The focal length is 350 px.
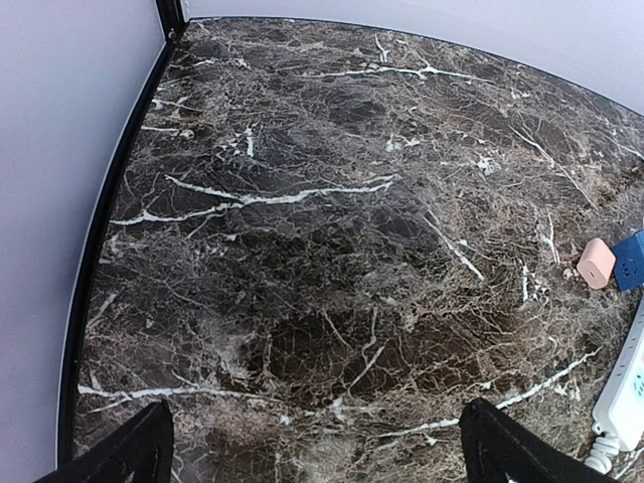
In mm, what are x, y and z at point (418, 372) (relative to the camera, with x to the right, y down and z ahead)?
(89, 110, 270)

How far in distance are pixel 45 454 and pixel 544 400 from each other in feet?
1.625

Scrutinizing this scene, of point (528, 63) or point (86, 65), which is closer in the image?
point (86, 65)

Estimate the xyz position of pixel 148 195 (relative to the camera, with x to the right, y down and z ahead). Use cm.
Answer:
(-16.3, -4.6, 31.4)

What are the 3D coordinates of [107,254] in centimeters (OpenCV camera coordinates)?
(-19.6, 1.1, 28.8)

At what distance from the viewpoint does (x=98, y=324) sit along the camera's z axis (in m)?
0.262

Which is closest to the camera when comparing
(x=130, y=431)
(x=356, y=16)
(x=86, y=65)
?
(x=130, y=431)

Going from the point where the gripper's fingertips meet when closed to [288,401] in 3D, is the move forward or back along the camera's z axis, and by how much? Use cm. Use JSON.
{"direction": "forward", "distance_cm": 16.2}

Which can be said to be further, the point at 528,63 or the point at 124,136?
the point at 528,63

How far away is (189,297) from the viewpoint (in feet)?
0.919

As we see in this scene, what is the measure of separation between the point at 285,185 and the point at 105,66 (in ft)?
0.889

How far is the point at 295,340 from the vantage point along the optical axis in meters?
0.274

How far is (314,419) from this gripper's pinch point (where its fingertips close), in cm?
18.0

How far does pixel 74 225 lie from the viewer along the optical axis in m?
0.311

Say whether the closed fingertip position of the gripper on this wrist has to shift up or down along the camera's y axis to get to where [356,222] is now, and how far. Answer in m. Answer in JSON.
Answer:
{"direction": "up", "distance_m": 0.072}

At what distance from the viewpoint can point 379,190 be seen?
0.334 metres

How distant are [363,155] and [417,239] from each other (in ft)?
0.342

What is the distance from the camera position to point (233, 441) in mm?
238

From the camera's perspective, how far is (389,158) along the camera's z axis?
1.152ft

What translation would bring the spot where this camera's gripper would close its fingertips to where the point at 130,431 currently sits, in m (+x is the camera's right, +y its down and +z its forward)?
(-0.049, -0.007, -0.023)

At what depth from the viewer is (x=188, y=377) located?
25.5 cm

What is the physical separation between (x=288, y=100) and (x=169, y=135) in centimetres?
13.9

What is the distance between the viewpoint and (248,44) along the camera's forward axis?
0.410m

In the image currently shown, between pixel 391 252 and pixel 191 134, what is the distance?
241mm

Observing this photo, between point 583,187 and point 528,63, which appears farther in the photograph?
point 528,63

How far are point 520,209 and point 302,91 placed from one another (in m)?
0.287

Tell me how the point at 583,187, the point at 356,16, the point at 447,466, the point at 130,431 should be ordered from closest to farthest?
1. the point at 130,431
2. the point at 447,466
3. the point at 583,187
4. the point at 356,16
